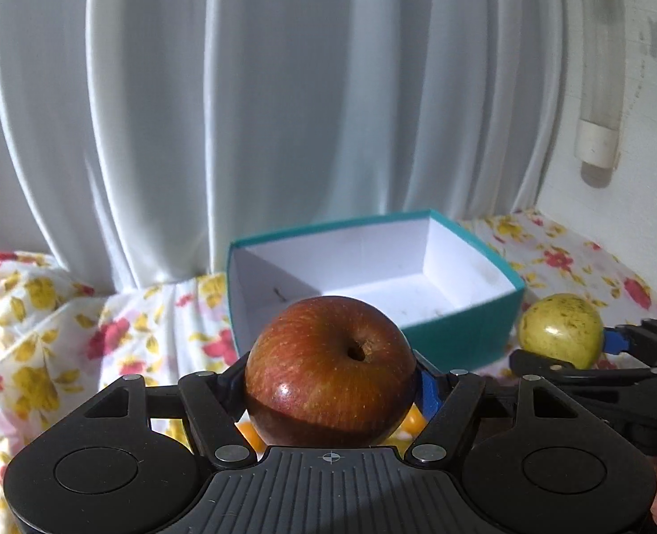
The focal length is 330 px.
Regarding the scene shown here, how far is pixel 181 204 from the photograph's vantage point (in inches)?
17.54

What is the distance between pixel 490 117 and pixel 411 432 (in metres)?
0.544

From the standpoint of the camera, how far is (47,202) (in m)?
0.363

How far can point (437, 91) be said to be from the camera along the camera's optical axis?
47.4 centimetres

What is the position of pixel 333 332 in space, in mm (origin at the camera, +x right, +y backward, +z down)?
(2, -106, 21)

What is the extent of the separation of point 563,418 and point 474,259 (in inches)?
13.63

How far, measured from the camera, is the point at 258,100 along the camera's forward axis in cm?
40.3

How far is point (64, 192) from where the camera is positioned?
1.241 ft

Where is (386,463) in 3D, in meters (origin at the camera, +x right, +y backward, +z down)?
(0.011, -0.057, 0.039)

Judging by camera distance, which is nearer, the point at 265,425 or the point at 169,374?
the point at 265,425

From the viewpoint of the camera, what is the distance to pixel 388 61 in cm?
42.3

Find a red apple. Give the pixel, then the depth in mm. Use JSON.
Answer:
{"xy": [331, 374], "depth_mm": 94}

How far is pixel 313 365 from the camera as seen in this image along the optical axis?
0.314 ft

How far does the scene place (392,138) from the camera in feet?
1.640

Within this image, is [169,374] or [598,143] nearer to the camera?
[169,374]

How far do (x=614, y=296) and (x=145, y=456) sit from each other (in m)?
0.655

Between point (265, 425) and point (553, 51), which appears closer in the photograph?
point (265, 425)

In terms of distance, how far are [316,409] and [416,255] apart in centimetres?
42.0
